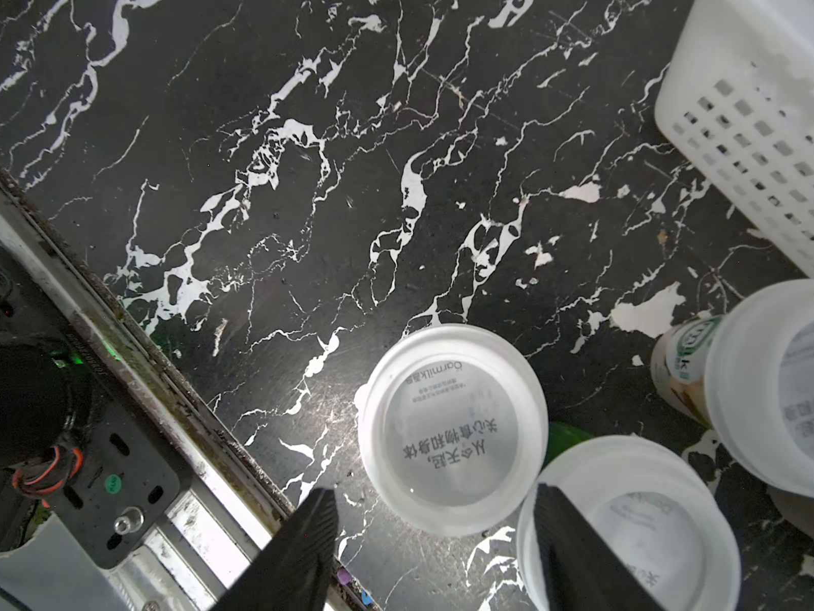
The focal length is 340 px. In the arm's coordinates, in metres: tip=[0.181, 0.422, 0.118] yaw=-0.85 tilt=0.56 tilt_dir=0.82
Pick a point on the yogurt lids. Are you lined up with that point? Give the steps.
Yogurt lids: pixel (451, 428)
Spot straight below the gripper: (442, 462)
Error right in the picture ~ 0.003 m
Error up in the picture ~ 0.011 m
Picture right, in the arm's axes = (cos(yaw), sin(yaw)) = (cos(-0.85), sin(-0.85)) = (0.660, -0.751)
Picture up, in the arm's axes = (-sin(yaw), cos(yaw)) = (0.751, 0.660)
Move = error right * picture right + error up * picture up = 0.003 * (0.660, -0.751) + 0.011 * (0.751, 0.660) = (0.010, 0.005) m
New position = tip + move = (0.181, 0.422) + (0.010, 0.005) = (0.191, 0.427) m
Distance to move = sqrt(0.010**2 + 0.005**2) = 0.011 m
Lined up (within 0.02 m)? 0.011 < 0.02, so yes
